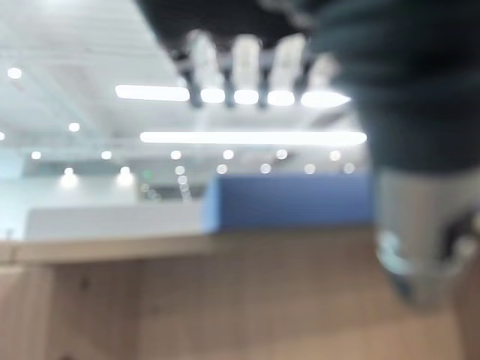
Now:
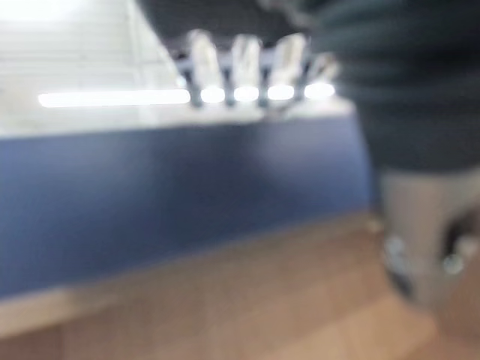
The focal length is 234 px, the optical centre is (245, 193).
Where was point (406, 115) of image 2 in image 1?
on the gripper
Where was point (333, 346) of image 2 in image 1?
[333, 347]
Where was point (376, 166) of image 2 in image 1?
on the gripper
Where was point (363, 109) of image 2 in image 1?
on the gripper
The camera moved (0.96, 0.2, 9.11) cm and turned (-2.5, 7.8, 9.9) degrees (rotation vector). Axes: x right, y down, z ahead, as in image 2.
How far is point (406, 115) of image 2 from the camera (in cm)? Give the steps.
In image 1: it moves with the camera, so can't triangulate
Depth by eye ~ 6.0 cm
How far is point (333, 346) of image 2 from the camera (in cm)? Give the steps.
In image 1: (333, 347)
Lens distortion: small
Corrected for the turn = (333, 347) rotated by (2.5, -7.8, -9.9) degrees = (319, 313)
Disparity in y = 313 - 346 = -33 px
Pixels from centre = 313 - 193 = 120 px
Depth = (focal length * move down - pixels from centre * move ahead) / disparity = (234 * 0.2 - 120 * 9.11) / (-33) = (46.8 - 1093.2) / (-33) = -1046.4 / (-33) = 31.7 cm
